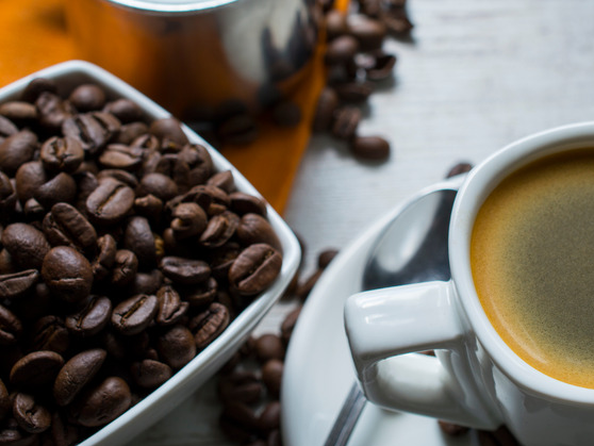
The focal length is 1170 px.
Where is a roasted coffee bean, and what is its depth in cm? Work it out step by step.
Position in the image: (102, 402)
Edges: (75, 419), (128, 386)
Size in the image = sqrt((128 - 75)**2 + (419 - 386)**2) = 62 px
Actual size ~ 1.3 cm
Depth = focal length * actual size / size in the image = 1170 * 1.3 / 62 = 24.5 cm
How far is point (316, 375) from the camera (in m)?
0.255
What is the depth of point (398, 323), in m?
0.205
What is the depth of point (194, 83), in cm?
30.7
